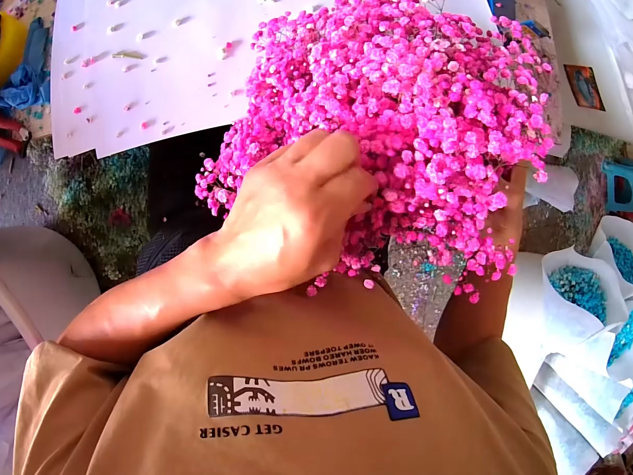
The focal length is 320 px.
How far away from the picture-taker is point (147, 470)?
0.125m

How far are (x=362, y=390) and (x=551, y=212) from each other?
1.797 m

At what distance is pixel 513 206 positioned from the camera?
295mm

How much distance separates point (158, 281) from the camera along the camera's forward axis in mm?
232

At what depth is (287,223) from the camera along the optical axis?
0.191 m

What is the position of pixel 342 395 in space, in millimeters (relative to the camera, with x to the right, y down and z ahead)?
(18, 101, 188)

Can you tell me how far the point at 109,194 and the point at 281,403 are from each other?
0.932 m

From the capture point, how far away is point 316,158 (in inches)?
7.54

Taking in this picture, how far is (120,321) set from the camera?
0.759 ft

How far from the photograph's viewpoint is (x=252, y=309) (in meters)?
0.255

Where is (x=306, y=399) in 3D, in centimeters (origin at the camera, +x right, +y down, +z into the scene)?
(-0.6, 10.2, 18.4)

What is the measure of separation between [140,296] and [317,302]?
0.151 m

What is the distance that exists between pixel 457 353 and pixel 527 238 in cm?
132.2

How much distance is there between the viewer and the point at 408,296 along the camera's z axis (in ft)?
4.107

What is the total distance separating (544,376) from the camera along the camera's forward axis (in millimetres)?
928

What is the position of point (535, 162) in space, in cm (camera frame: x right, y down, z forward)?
(17.8, -6.4, 21.1)

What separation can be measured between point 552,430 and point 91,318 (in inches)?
56.68
